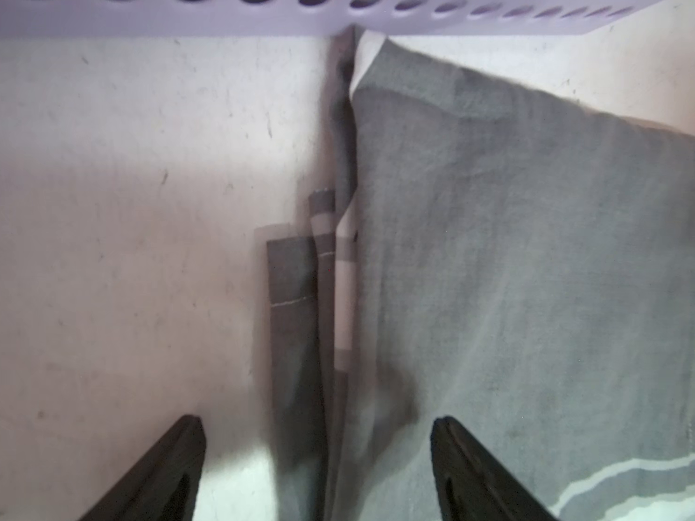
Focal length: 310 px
Shift the hand to face the grey pillowcase at pixel [546, 273]: how much over and up or down?
Right: 8.7cm / up: 3.0cm.

Advance the TCP 8.3cm along its approach direction: would it remain short of the grey pillowcase at pixel [546, 273]? Write 1 for yes and 0 for no.
0

